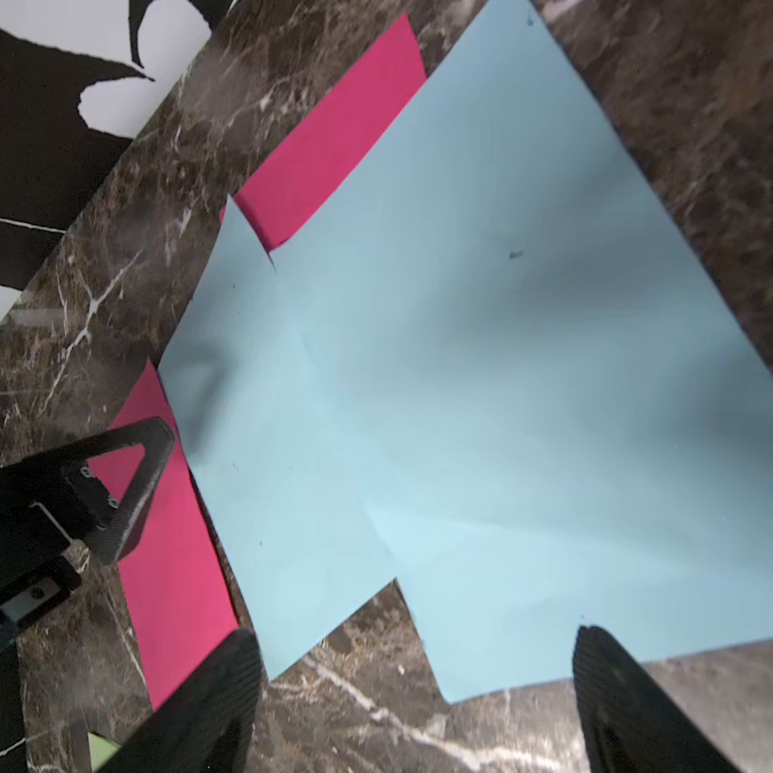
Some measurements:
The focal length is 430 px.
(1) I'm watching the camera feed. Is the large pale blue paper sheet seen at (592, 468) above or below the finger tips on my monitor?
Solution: In the shot, the large pale blue paper sheet seen at (592, 468) is above the finger tips.
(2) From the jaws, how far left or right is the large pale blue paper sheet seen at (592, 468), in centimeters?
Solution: Estimate: 5.8 centimeters right.
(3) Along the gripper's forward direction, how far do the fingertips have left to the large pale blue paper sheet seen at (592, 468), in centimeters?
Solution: 5.6 centimeters.
